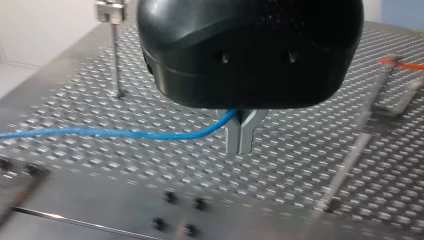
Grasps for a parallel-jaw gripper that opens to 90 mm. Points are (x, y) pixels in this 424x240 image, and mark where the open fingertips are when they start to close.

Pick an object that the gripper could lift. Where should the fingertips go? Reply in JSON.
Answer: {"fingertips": [[133, 147], [143, 130]]}

